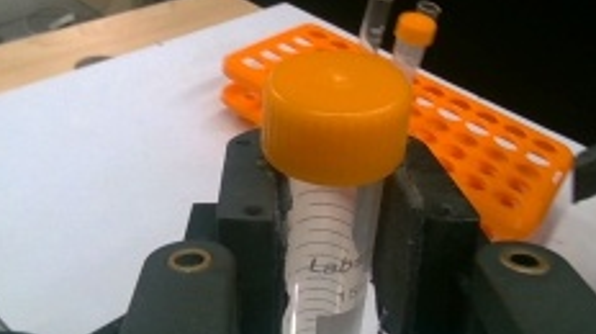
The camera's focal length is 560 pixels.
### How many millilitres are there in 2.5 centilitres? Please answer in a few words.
25 millilitres.

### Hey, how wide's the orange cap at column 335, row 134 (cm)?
2.3

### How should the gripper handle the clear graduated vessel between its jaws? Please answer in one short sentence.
Hold it upright with a gentle, steady grip to avoid crushing or dropping it.

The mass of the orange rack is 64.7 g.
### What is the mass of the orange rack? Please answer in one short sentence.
The mass of the orange rack is 64.7 g.

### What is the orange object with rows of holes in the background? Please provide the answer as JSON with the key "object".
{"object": "test tube rack"}

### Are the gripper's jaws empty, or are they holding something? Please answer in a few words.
Holding something.

